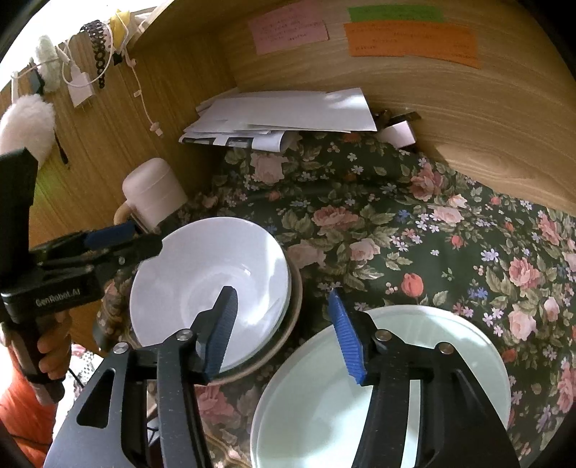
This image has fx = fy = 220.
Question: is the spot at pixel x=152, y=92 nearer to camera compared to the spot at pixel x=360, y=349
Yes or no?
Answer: no

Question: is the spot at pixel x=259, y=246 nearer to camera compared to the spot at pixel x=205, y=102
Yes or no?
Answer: yes

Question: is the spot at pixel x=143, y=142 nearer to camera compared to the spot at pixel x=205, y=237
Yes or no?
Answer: no

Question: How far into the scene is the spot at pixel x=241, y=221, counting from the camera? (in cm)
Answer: 20.4

